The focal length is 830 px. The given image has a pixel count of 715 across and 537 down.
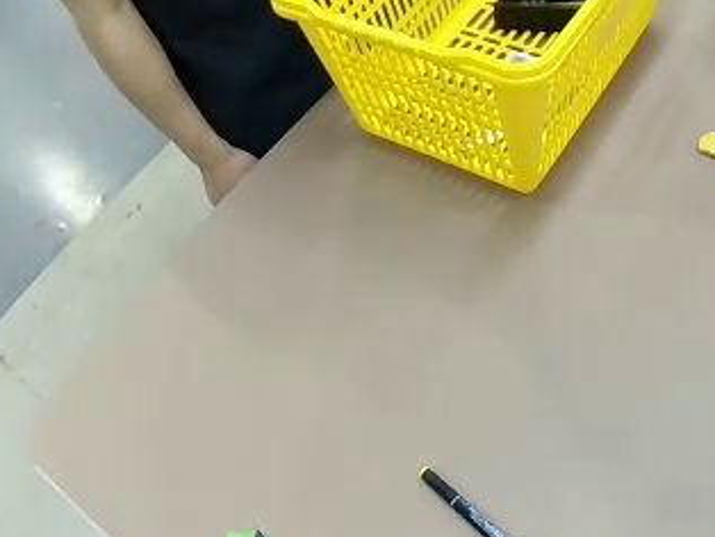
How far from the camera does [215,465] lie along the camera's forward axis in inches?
25.14

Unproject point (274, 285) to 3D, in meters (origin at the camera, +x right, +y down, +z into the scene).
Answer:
(-0.073, 0.015, 0.720)

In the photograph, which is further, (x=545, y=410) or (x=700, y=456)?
(x=545, y=410)

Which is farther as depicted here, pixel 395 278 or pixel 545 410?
pixel 395 278

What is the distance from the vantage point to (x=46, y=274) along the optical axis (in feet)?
6.505

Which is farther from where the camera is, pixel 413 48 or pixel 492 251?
pixel 492 251

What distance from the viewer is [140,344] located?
0.717m

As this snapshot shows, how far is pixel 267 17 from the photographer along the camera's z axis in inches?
34.96

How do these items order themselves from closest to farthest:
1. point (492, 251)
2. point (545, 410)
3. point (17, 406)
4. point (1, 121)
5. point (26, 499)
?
point (545, 410), point (492, 251), point (26, 499), point (17, 406), point (1, 121)

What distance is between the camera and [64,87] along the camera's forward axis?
2.441 metres

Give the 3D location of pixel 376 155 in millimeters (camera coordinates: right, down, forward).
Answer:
(17, -107, 775)

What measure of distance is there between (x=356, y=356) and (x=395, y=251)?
0.103 metres

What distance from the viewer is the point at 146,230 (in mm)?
1977

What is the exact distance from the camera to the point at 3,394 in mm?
1809

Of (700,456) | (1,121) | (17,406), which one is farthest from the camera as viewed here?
(1,121)

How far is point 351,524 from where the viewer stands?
588 millimetres

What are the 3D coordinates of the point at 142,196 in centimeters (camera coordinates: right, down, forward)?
(-54.9, -18.1, 204.5)

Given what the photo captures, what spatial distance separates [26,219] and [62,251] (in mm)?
206

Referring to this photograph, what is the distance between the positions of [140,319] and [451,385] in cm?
29.2

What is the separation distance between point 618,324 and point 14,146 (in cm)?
215.8

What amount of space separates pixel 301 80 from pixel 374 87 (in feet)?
0.964

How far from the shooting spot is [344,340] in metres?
0.675

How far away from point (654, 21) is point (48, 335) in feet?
5.092
